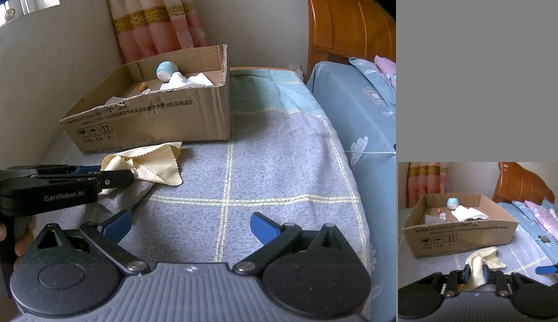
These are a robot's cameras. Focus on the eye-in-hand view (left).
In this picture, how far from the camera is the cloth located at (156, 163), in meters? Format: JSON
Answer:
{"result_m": 0.204}
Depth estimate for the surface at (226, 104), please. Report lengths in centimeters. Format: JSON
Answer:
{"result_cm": 19.1}
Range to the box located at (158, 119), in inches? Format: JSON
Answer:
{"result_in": 8.4}
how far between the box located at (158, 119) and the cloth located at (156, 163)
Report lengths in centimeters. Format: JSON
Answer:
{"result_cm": 5.5}
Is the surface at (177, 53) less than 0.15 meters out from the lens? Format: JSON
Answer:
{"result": false}
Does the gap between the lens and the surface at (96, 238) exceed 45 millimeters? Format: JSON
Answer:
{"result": true}
